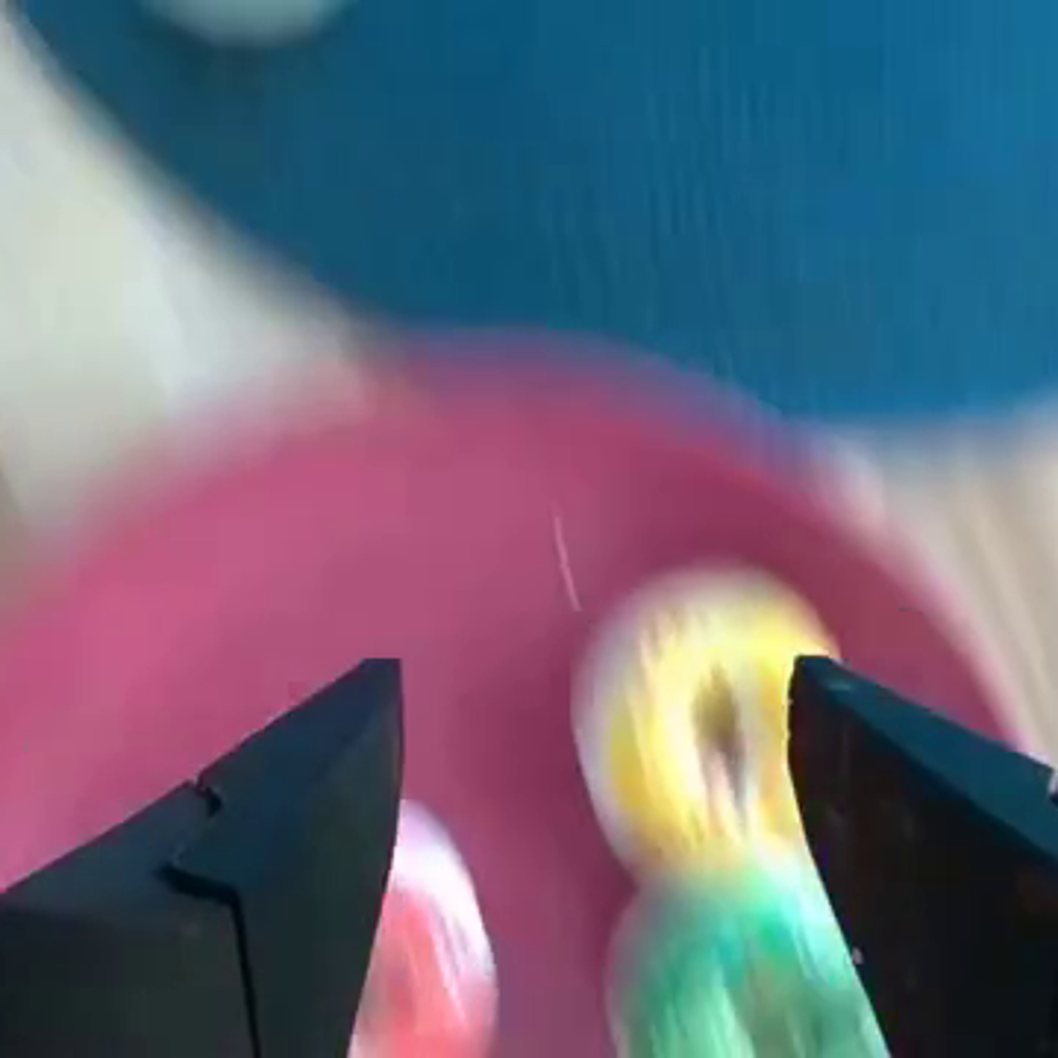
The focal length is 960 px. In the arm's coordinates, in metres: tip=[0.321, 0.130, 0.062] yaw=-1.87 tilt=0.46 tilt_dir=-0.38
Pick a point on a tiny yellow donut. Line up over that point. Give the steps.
Tiny yellow donut: at (703, 721)
Going straight down, the gripper lands at: (550, 671)
Error right in the image ~ 0.023 m
Error up in the image ~ -0.007 m
Image right, in the arm's axes = (cos(yaw), sin(yaw)) = (cos(-1.87), sin(-1.87)) = (-0.295, -0.956)
Image up, in the arm's axes = (-sin(yaw), cos(yaw)) = (0.956, -0.295)
Move = error right * image right + error up * image up = 0.023 * (-0.295, -0.956) + (-0.007) * (0.956, -0.295) = (-0.013, -0.020) m
Target = tip + move = (0.321, 0.130) + (-0.013, -0.020) = (0.308, 0.110) m
Length of the move = sqrt((-0.013)**2 + (-0.020)**2) = 0.024 m
Lined up before moving (within 0.02 m)? 0.024 >= 0.02, so no
